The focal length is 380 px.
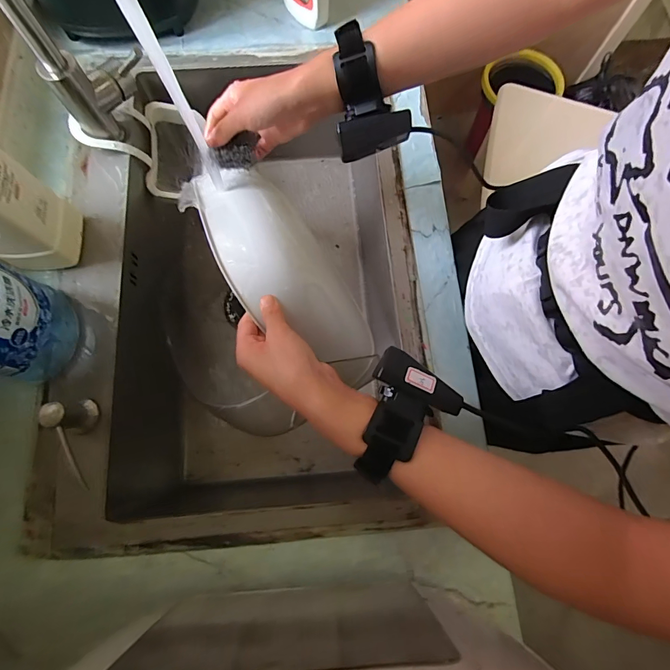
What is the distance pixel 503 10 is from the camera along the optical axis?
29.2 centimetres

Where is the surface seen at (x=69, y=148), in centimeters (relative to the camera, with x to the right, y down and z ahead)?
(-38.5, -27.1, 54.7)

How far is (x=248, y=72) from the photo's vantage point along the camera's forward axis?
609 millimetres

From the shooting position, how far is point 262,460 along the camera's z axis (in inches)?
24.74

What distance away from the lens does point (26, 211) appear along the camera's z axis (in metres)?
0.41

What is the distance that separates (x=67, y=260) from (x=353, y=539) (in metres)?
0.49

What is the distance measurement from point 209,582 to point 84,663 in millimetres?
116

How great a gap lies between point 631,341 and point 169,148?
700 millimetres

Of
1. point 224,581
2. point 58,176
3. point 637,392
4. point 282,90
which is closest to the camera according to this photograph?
point 637,392

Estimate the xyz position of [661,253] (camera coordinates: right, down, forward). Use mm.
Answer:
(157, -39, 181)

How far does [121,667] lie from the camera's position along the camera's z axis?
245 millimetres

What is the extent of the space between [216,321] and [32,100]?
0.41 m

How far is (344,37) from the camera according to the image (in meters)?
0.32

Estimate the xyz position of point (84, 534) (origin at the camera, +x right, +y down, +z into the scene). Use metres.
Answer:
(-0.272, 0.217, 0.408)

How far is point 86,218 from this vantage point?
515mm

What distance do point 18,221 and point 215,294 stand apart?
30.5cm

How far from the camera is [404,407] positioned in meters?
0.29

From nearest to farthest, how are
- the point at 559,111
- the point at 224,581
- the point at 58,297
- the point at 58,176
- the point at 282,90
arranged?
the point at 282,90
the point at 224,581
the point at 58,297
the point at 58,176
the point at 559,111

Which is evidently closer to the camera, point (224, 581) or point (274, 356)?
point (274, 356)

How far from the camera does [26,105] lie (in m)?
0.55

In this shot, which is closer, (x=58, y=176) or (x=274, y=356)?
(x=274, y=356)

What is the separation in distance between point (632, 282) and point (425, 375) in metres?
0.14

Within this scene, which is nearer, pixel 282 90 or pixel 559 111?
pixel 282 90
